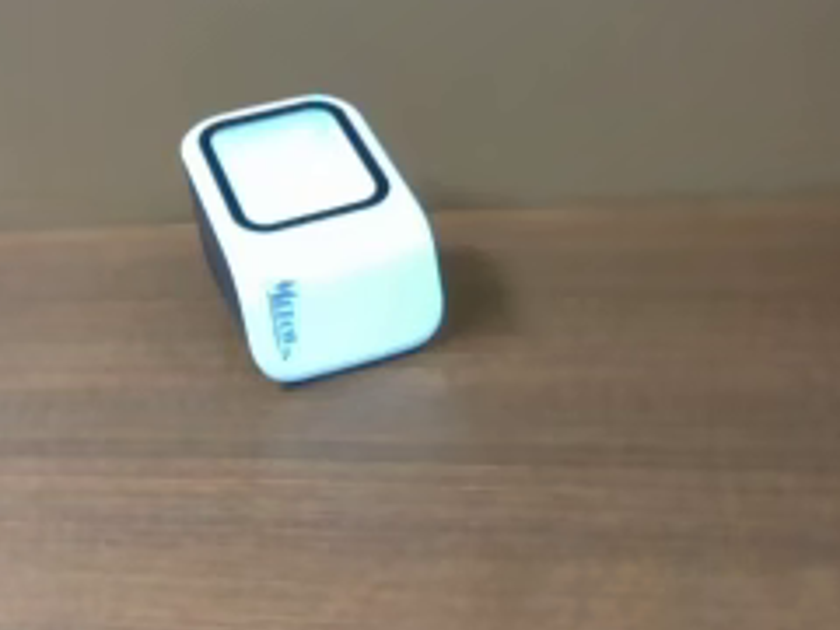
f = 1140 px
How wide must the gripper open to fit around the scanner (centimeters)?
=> 9.3 cm
